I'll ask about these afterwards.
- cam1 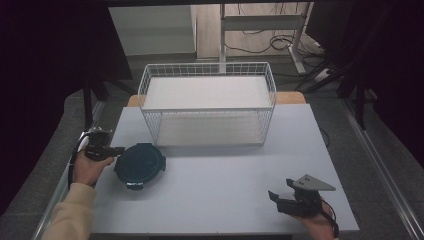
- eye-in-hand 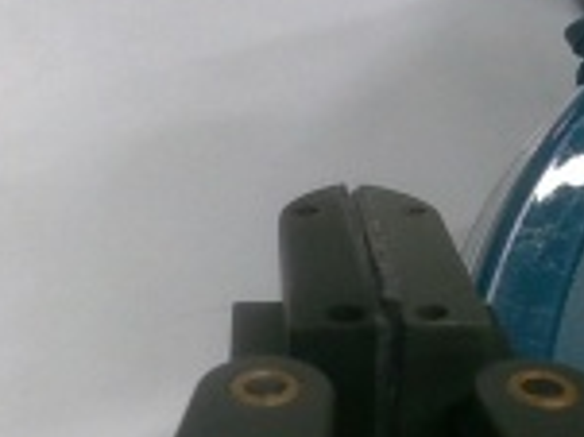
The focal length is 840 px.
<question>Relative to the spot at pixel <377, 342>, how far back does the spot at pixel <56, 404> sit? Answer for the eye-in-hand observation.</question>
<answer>roughly 7 cm</answer>
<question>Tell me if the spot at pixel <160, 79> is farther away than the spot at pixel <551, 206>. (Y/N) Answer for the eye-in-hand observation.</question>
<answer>Y</answer>
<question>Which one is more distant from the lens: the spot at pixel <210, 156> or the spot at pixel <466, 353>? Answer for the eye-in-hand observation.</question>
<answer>the spot at pixel <210, 156></answer>
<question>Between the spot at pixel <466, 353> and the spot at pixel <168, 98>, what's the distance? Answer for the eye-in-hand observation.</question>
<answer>roughly 11 cm</answer>
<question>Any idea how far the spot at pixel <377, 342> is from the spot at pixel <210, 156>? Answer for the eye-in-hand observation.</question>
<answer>roughly 9 cm</answer>
